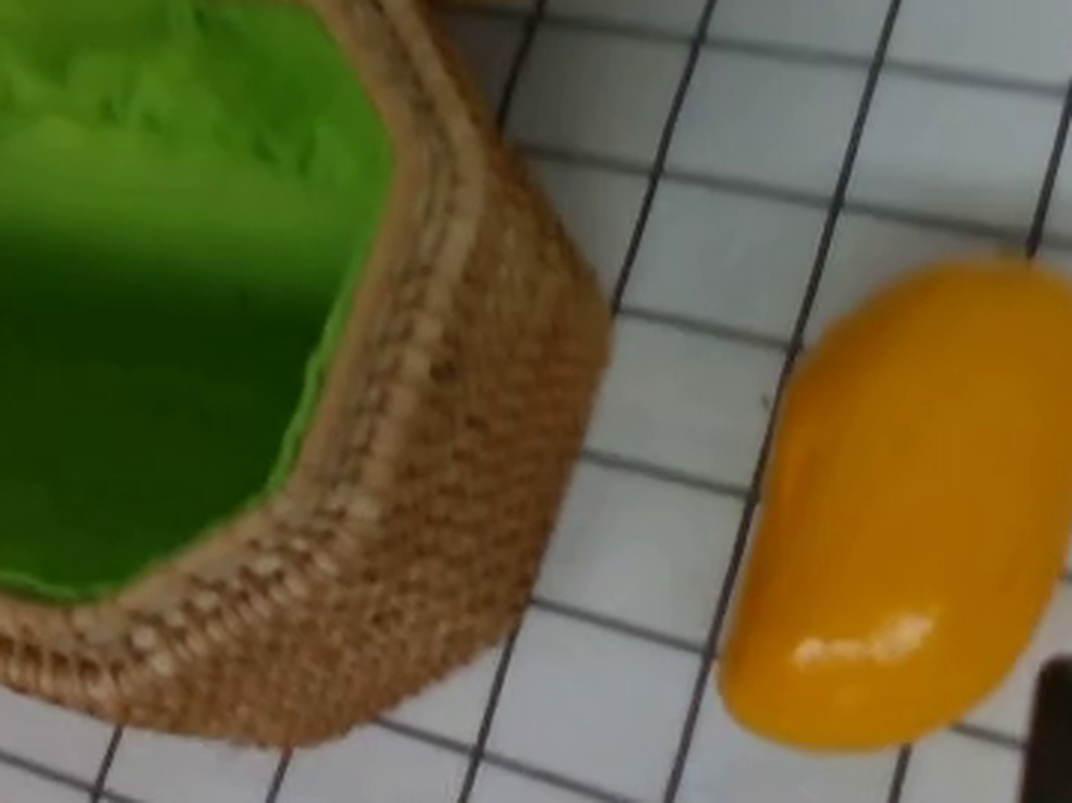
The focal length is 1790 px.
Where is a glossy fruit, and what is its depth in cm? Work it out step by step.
Pixel: (936, 443)
Opposite edges: (848, 747), (987, 259)
Size in the image = sqrt((987 - 848)^2 + (747 - 259)^2) = 507 px
Physical size: about 11.1 cm
Depth = focal length * physical size / size in the image = 1790 * 11.1 / 507 = 39.2 cm
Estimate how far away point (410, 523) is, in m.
0.374
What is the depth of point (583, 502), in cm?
45.3
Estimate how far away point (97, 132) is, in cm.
49.5
